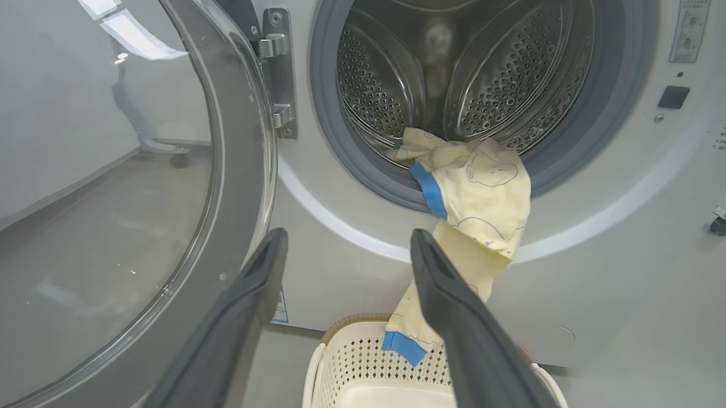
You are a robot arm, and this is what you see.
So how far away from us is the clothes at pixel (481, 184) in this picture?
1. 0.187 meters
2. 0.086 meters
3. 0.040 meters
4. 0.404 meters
4

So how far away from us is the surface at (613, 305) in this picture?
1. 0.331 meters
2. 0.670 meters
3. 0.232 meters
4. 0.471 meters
4

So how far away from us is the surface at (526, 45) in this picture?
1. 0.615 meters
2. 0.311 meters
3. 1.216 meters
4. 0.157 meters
1

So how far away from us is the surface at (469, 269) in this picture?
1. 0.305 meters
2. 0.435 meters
2

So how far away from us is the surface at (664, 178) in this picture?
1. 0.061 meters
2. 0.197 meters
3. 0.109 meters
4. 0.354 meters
4

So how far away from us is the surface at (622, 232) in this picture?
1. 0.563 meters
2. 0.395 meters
2

